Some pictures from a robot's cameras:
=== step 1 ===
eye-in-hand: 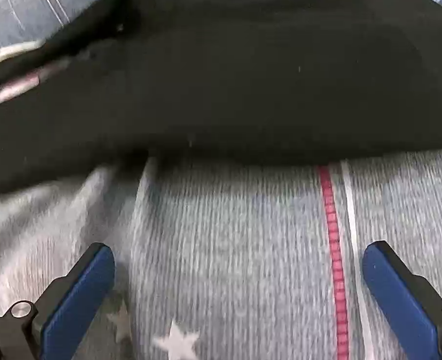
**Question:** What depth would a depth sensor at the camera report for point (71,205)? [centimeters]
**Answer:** Roughly 13.3 centimetres

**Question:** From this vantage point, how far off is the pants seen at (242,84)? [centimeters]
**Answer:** Roughly 14.4 centimetres

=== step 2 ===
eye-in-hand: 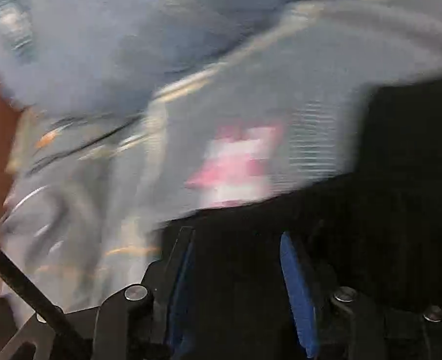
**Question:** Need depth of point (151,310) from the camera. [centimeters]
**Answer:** Roughly 7.6 centimetres

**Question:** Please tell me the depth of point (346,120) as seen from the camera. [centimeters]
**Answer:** Roughly 13.8 centimetres

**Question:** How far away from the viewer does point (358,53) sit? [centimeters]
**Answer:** Roughly 14.0 centimetres

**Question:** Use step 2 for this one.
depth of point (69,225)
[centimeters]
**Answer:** Roughly 43.8 centimetres

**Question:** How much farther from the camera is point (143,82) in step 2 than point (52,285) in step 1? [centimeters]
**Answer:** 29.5 centimetres

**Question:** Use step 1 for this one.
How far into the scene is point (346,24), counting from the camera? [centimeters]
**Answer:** Roughly 16.8 centimetres

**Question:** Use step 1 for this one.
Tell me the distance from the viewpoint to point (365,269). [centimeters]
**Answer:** Roughly 10.0 centimetres

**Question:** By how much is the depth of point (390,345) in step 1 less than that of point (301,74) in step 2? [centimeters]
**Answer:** 8.9 centimetres

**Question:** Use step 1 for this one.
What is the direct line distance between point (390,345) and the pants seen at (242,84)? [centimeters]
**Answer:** Roughly 13.4 centimetres

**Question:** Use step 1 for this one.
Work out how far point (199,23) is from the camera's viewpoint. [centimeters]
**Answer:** Roughly 19.7 centimetres

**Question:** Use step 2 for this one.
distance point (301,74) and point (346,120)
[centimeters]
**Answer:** Roughly 5.3 centimetres

